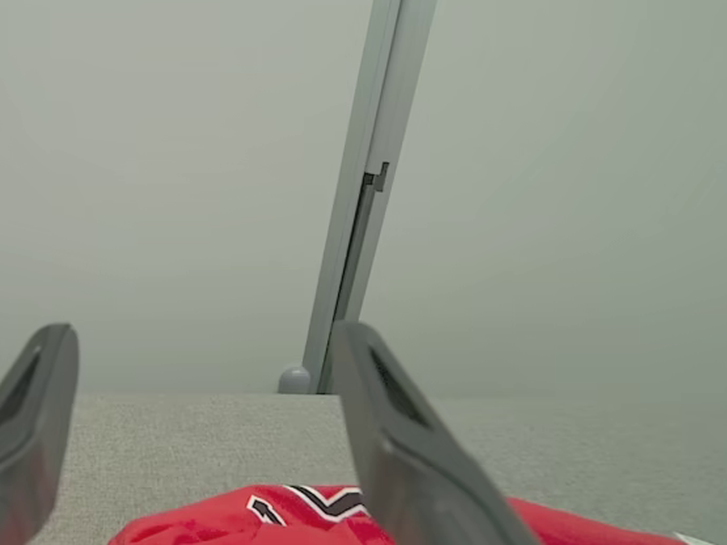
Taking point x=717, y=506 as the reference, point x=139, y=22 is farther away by 5 inches.
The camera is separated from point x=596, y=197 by 34 inches.
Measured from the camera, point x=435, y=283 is 33 inches away.
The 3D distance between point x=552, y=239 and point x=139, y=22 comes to 22 inches.
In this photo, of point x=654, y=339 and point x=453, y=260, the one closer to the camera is point x=453, y=260.
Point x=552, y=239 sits 34 inches from the camera.
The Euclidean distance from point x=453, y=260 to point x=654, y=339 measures 13 inches.
